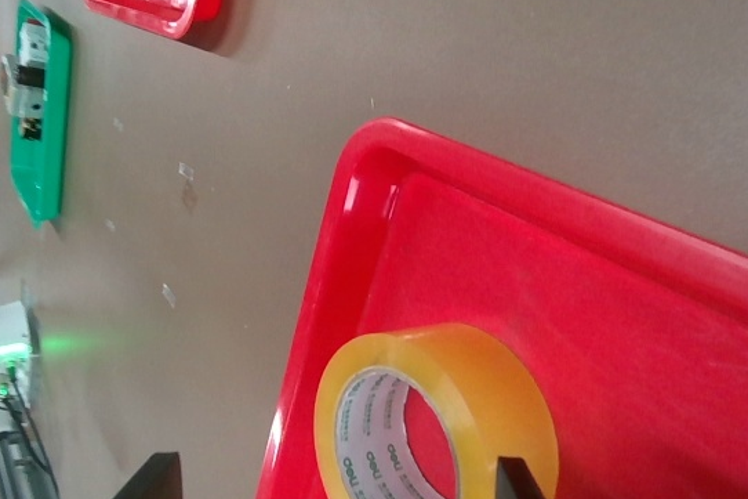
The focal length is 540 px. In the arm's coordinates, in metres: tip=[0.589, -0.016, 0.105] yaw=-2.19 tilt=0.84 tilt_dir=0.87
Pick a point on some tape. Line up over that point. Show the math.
Tape: at (486, 389)
Spot straight below the gripper: (471, 420)
Gap right in the image ≈ -0.003 m
Gap up in the image ≈ 0.009 m
Image right, in the arm's axes = (cos(yaw), sin(yaw)) = (cos(-2.19), sin(-2.19)) = (-0.580, -0.814)
Image up, in the arm's axes = (-sin(yaw), cos(yaw)) = (0.814, -0.580)
Move = gap right × image right + gap up × image up = -0.003 × (-0.580, -0.814) + 0.009 × (0.814, -0.580) = (0.009, -0.003) m
New position = tip + move = (0.589, -0.016) + (0.009, -0.003) = (0.598, -0.019) m
Length of the move = √(0.009² + (-0.003)²) = 0.009 m
Already lined up (within 0.02 m)? 0.009 < 0.02, so yes
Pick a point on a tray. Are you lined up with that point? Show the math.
Tray: at (624, 300)
Spot straight below the gripper: (471, 420)
Gap right in the image ≈ 0.040 m
Gap up in the image ≈ 0.046 m
Image right, in the arm's axes = (cos(yaw), sin(yaw)) = (cos(-2.19), sin(-2.19)) = (-0.580, -0.814)
Image up, in the arm's axes = (-sin(yaw), cos(yaw)) = (0.814, -0.580)
Move = gap right × image right + gap up × image up = 0.040 × (-0.580, -0.814) + 0.046 × (0.814, -0.580) = (0.014, -0.059) m
New position = tip + move = (0.589, -0.016) + (0.014, -0.059) = (0.603, -0.075) m
Length of the move = √(0.014² + (-0.059)²) = 0.061 m
Lined up (within 0.02 m)? 0.061 ≥ 0.02, so no
